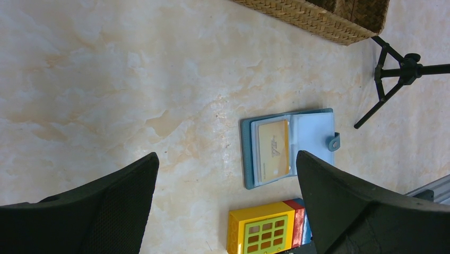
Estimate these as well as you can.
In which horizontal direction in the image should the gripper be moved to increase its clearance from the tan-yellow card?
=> left
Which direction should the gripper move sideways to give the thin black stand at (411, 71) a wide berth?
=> left
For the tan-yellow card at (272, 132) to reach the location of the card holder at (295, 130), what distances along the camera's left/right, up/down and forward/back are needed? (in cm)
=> 4 cm to the right, 0 cm up, 2 cm forward
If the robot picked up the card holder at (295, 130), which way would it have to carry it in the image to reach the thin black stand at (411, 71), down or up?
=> up
